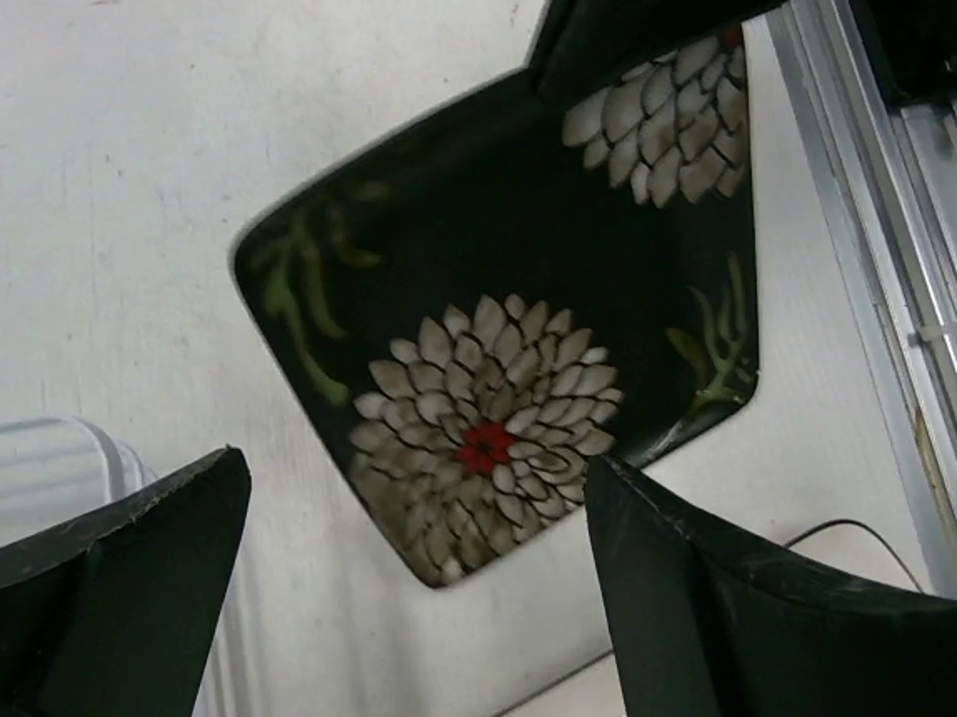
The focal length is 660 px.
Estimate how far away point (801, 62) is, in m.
0.36
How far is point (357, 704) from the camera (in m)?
0.30
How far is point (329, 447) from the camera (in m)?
0.25
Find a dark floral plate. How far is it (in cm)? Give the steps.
Position in the image: (509, 297)
Edge pixels: (312, 423), (748, 174)
Span in pixels = sqrt((748 - 312)^2 + (423 - 174)^2) = 502 px
Physical span: about 19.3 cm
Depth = focal length * physical span / span in pixels = 660 * 19.3 / 502 = 25.4 cm
